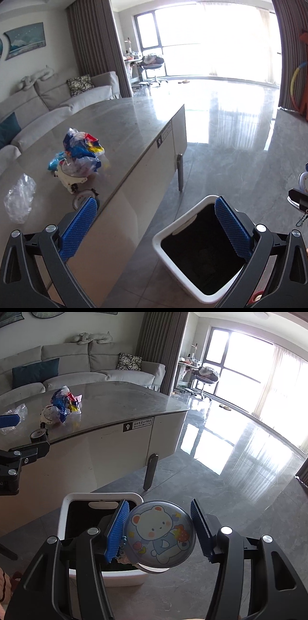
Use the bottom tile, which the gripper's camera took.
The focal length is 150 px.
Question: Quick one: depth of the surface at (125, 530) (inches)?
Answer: 3.8 inches

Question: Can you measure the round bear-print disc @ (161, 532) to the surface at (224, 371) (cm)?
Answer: 431.4 centimetres

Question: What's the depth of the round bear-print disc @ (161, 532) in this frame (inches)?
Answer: 3.7 inches

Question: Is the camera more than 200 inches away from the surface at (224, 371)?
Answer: no

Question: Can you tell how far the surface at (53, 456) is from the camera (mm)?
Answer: 304 millimetres

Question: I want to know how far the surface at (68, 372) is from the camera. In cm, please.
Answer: 142.9 centimetres

